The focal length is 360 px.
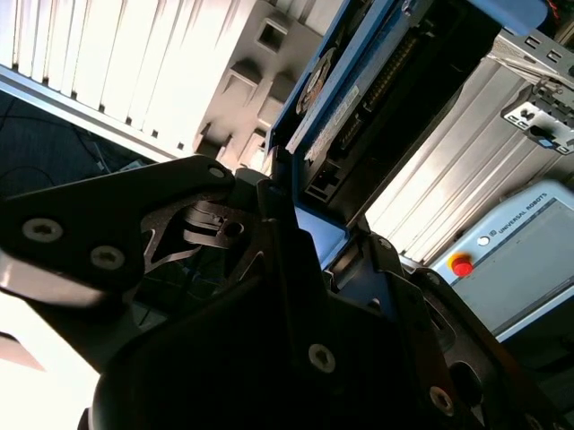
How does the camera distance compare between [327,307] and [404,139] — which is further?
[404,139]

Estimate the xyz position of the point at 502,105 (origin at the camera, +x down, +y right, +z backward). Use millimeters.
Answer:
(-142, 286, -463)

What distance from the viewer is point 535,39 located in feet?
0.88

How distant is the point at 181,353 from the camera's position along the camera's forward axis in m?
0.06

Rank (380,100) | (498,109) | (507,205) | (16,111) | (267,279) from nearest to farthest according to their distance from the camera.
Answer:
1. (267,279)
2. (380,100)
3. (498,109)
4. (507,205)
5. (16,111)

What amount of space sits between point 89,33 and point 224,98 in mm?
186

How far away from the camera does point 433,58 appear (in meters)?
0.10

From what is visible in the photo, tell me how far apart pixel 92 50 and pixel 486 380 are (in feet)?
1.76

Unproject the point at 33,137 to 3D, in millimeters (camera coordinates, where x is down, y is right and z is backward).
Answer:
(-301, -1003, -1399)

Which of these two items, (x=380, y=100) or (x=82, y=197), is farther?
(x=380, y=100)

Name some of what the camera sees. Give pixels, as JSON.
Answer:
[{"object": "disk", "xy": [359, 90]}]

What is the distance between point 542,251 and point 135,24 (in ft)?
2.16

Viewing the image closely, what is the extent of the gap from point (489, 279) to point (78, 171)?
1525 mm

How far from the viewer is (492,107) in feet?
1.52

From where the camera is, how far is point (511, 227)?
1.701 feet

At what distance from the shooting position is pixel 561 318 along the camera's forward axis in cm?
174.2

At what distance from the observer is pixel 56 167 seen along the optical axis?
4.815 ft

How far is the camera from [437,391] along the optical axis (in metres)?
0.07
